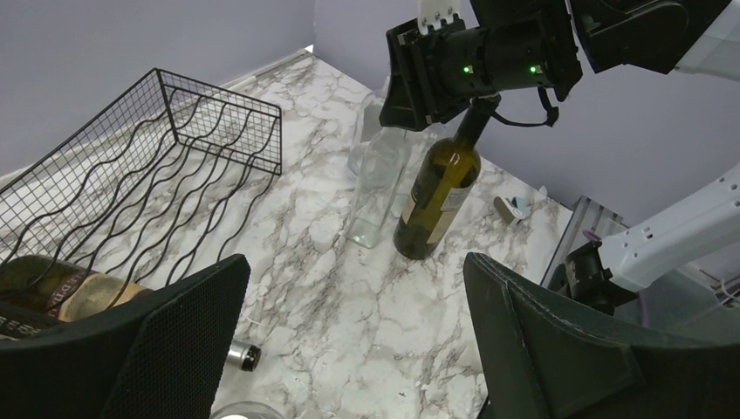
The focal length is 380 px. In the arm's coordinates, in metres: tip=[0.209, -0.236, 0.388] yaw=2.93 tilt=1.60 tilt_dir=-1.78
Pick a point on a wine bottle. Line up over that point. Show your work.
Wine bottle: at (47, 285)
Going straight down, the gripper lands: below the image
Error right in the image ≈ -0.289 m
Error up in the image ≈ 0.128 m
Image right, in the arm's axes = (cos(yaw), sin(yaw)) = (cos(2.93), sin(2.93)) = (-0.978, 0.210)
Image up, in the arm's axes = (-sin(yaw), cos(yaw)) = (-0.210, -0.978)
Move = error right × image right + error up × image up = -0.289 × (-0.978, 0.210) + 0.128 × (-0.210, -0.978) = (0.256, -0.186) m
Target = tip + move = (0.209, -0.236) + (0.256, -0.186) = (0.465, -0.422) m
Length of the move = √(0.256² + (-0.186)²) = 0.316 m
Lined up to begin with (within 0.02 m)? 0.316 ≥ 0.02, so no
